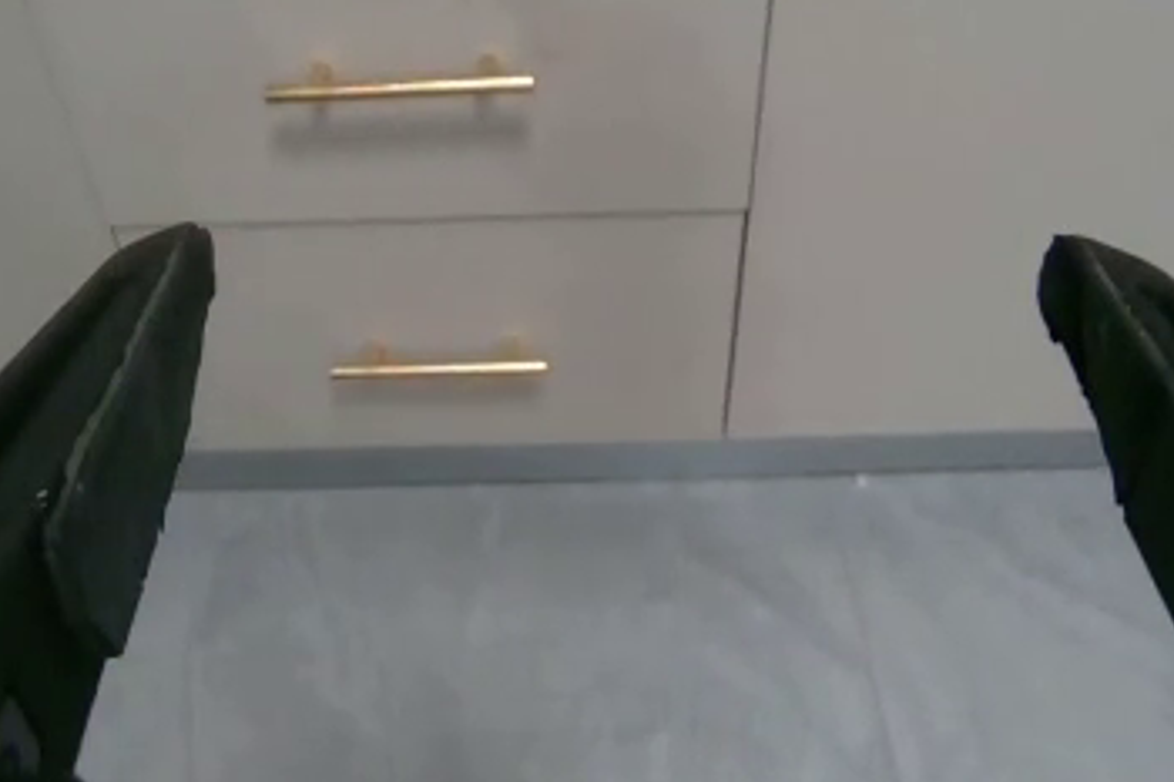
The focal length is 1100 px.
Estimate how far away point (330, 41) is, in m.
0.554
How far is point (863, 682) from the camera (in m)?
0.756
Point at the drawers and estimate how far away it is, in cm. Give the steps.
Pixel: (394, 25)
Opposite edges: (58, 49), (759, 34)
Apparent size = √((759 - 58)² + (49 - 34)²) = 701 px
Actual size ≈ 35.6 cm
Distance from the camera = focal length · actual size / apparent size = 1100 · 35.6 / 701 = 55.9 cm
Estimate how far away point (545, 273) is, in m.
0.670
